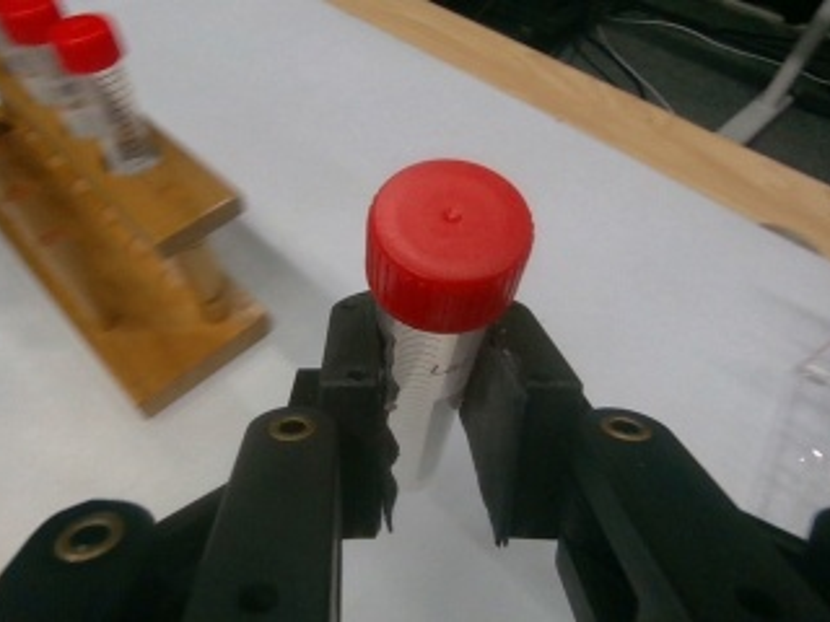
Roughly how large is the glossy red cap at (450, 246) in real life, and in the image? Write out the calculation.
True size: about 2.2 cm
Edges: (450, 161), (450, 333)
Size in the image = 333 - 161 = 172 px
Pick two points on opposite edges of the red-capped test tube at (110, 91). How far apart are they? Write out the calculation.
True size: about 1.6 cm
Edges: (83, 103), (128, 84)
Size in the image = sqrt((128 - 83)^2 + (103 - 84)^2) = 49 px
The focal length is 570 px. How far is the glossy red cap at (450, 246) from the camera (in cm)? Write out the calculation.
Depth = focal length * true size / size in the image = 570 * 2.2 / 172 = 7.3 cm
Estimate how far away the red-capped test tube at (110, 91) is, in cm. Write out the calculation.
Depth = focal length * true size / size in the image = 570 * 1.6 / 49 = 18.6 cm
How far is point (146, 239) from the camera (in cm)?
19.2
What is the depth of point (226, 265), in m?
0.293
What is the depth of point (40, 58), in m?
0.197
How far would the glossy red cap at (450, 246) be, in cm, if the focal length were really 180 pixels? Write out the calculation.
Depth = focal length * true size / size in the image = 180 * 2.2 / 172 = 2.3 cm
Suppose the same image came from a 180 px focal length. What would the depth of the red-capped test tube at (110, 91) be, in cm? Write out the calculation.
Depth = focal length * true size / size in the image = 180 * 1.6 / 49 = 5.9 cm
